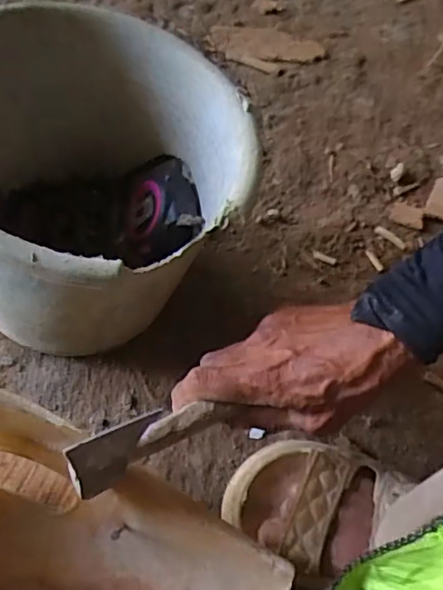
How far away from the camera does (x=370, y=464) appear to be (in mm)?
474

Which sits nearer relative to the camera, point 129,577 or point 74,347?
point 129,577

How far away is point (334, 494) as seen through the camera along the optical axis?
17.45 inches

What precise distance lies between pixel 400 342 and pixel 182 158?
271 millimetres

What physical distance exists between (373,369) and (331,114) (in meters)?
0.54

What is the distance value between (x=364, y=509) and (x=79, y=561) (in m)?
0.21

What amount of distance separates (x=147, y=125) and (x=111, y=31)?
0.283 ft

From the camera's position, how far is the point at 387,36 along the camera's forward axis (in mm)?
940

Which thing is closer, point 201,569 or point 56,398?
point 201,569

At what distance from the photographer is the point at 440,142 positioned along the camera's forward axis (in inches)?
32.55

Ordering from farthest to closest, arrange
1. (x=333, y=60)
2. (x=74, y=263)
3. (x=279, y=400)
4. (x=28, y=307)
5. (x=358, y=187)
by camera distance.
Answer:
(x=333, y=60) > (x=358, y=187) > (x=28, y=307) > (x=279, y=400) > (x=74, y=263)

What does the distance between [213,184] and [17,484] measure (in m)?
0.28

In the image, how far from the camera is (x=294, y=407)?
381 mm

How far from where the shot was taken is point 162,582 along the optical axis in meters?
0.40

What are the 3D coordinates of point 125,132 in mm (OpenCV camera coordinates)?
(-91, -155, 557)

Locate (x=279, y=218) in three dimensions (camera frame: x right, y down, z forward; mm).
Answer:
(68, -90, 699)

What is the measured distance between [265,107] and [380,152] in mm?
164

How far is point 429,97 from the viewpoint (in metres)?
0.87

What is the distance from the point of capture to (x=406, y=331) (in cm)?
36.8

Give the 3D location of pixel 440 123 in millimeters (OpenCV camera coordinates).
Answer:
(304, -239, 846)

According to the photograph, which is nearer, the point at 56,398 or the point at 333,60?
the point at 56,398

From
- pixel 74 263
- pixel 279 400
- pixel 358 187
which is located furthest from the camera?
pixel 358 187

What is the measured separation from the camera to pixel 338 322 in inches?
15.32
